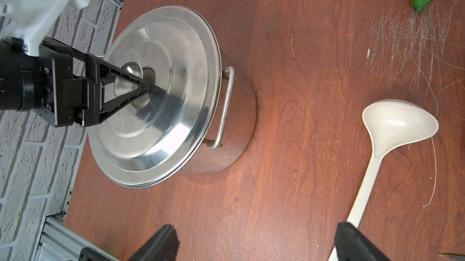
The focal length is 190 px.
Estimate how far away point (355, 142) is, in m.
0.330
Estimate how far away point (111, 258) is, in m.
0.467
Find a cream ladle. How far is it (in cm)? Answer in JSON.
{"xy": [398, 123], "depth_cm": 28.0}
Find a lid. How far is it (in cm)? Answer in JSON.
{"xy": [147, 140], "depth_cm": 26.2}
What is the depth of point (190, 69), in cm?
25.8
